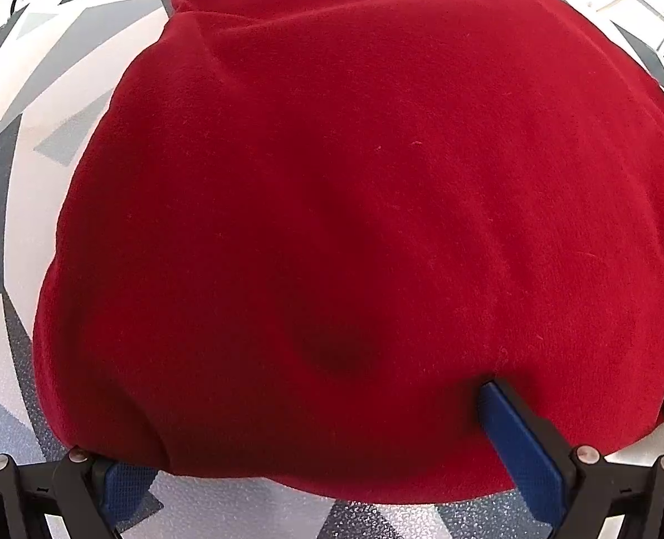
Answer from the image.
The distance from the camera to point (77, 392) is 3.0 inches.
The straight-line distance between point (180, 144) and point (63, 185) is 3.9 inches.
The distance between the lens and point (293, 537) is 4.3 inches.
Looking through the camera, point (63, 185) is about 5.6 inches away.
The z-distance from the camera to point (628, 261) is 4.7 inches.
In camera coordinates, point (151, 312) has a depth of 3.8 inches.
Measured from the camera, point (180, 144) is 4.3 inches away.
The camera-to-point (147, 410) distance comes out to 3.4 inches.
